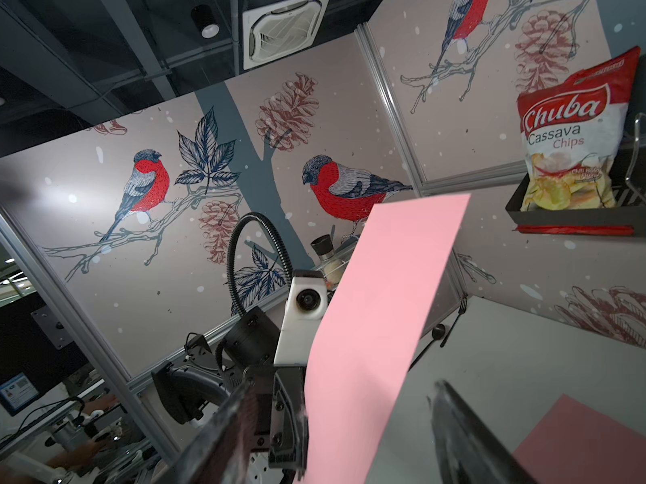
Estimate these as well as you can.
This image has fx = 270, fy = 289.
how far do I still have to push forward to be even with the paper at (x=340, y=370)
0.042 m
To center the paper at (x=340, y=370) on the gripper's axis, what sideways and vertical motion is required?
left by 0.001 m / down by 0.040 m
